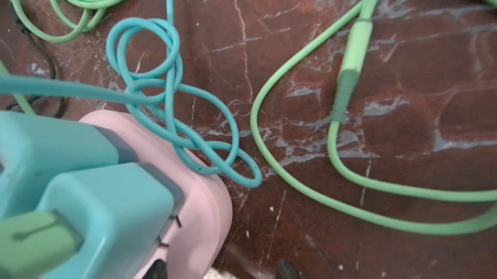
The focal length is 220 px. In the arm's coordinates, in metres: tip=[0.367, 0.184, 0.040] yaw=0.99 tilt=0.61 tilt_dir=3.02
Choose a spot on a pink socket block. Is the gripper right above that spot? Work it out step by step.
Pink socket block: at (195, 241)
Going straight down, the gripper lands at: (232, 244)
Offset right in the picture ≈ -0.009 m
Offset up in the picture ≈ 0.011 m
Picture right, in the arm's axes = (cos(yaw), sin(yaw)) = (cos(0.99), sin(0.99)) = (0.549, 0.836)
Picture up, in the arm's axes = (-sin(yaw), cos(yaw)) = (-0.836, 0.549)
Move = offset right × picture right + offset up × picture up = -0.009 × (0.549, 0.836) + 0.011 × (-0.836, 0.549) = (-0.014, -0.001) m
Target = tip + move = (0.367, 0.184) + (-0.014, -0.001) = (0.353, 0.183) m
Distance to move = √((-0.014)² + (-0.001)²) = 0.014 m
Lined up (within 0.02 m)? 0.014 < 0.02, so yes
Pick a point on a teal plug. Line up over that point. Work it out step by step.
Teal plug: at (113, 202)
Going straight down, the gripper lands at: (232, 244)
Offset right in the picture ≈ -0.018 m
Offset up in the picture ≈ 0.033 m
Picture right, in the arm's axes = (cos(yaw), sin(yaw)) = (cos(0.99), sin(0.99)) = (0.549, 0.836)
Picture up, in the arm's axes = (-sin(yaw), cos(yaw)) = (-0.836, 0.549)
Move = offset right × picture right + offset up × picture up = -0.018 × (0.549, 0.836) + 0.033 × (-0.836, 0.549) = (-0.037, 0.003) m
Target = tip + move = (0.367, 0.184) + (-0.037, 0.003) = (0.330, 0.187) m
Distance to move = √((-0.037)² + 0.003²) = 0.037 m
Lined up already (within 0.02 m)? 0.037 ≥ 0.02, so no
